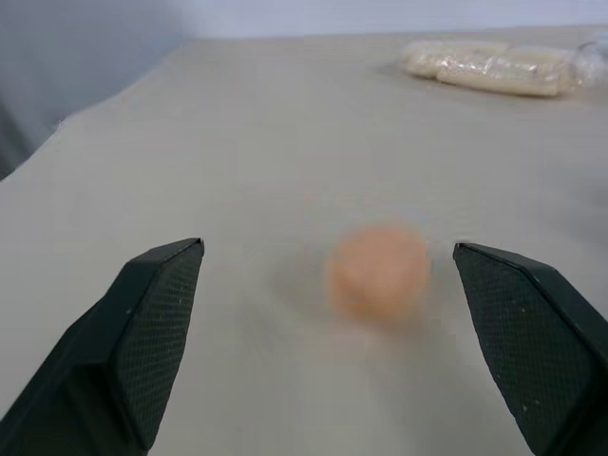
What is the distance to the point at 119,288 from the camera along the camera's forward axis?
0.221 ft

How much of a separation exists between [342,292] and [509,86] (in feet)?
1.095

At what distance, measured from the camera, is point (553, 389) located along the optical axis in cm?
6.4

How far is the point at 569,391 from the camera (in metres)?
0.061

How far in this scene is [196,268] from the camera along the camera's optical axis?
0.097 metres

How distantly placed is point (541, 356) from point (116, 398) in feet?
0.240

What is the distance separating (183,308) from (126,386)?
0.088 ft

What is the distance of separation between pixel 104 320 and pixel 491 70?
43.1cm

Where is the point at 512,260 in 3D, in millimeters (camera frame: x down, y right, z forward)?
(7, 45, 79)

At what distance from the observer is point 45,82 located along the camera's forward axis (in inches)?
34.17

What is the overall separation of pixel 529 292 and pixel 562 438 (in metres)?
0.025

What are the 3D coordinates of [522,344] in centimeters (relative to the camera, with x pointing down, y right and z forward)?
(2.2, 4.2, 7.2)

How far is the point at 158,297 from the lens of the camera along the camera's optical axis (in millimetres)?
71

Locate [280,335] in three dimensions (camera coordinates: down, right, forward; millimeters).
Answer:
(41, -9, 143)

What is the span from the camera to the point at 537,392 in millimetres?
68

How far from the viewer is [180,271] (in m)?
0.085

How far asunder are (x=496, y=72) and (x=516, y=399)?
0.395m

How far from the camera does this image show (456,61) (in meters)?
0.406
